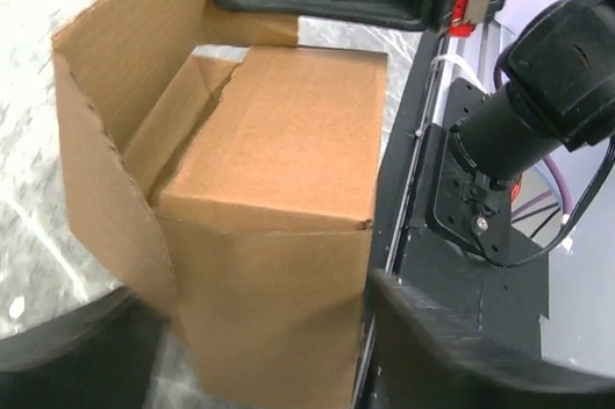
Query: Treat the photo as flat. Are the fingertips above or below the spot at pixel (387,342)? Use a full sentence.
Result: In the photo, the fingertips are above the spot at pixel (387,342).
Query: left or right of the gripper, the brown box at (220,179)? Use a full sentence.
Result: Aligning the TCP with the brown box at (220,179) requires a shift to the left.
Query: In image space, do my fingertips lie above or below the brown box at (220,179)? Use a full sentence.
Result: In the image, the fingertips are below the brown box at (220,179).
